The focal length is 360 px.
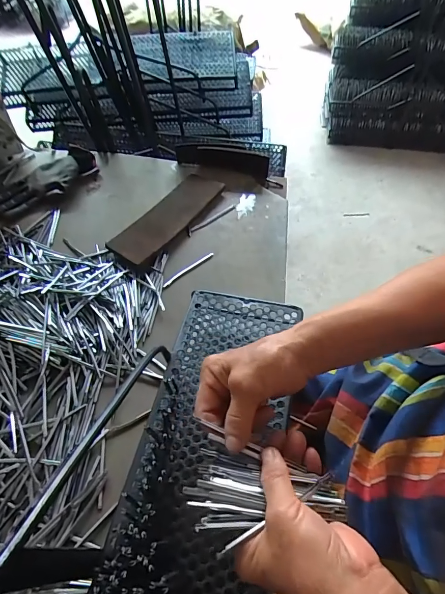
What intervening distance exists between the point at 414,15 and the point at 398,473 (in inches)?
73.80

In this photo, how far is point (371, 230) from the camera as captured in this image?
1373mm

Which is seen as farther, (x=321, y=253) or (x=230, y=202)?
(x=321, y=253)

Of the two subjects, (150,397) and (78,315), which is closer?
(150,397)

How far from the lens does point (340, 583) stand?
21.9cm

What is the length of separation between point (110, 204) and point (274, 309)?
41.3 centimetres

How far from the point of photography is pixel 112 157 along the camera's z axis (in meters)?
0.781

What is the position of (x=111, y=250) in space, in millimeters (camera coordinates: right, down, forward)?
(-186, -78, 600)

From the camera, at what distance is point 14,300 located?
52.9cm

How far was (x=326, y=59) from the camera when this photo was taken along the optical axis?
7.258 feet

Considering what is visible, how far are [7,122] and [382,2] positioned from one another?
185.7cm

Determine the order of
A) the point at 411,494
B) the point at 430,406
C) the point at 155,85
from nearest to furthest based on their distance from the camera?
the point at 411,494
the point at 430,406
the point at 155,85

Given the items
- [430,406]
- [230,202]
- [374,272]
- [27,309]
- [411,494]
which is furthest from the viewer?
[374,272]

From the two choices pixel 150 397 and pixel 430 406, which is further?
pixel 150 397

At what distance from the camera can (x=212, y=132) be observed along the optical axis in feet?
3.419

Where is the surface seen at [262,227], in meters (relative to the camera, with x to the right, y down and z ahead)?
(0.074, -0.128, 0.662)

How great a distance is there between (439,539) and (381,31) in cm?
191.2

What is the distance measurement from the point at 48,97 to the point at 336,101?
1.202 metres

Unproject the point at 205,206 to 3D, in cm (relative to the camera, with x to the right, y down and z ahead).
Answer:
(-3.1, -16.6, 65.6)

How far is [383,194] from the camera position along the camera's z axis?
4.862 feet

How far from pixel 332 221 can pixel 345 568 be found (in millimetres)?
1326

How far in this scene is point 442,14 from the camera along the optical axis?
1474 mm

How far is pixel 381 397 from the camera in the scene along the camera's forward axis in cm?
43.4
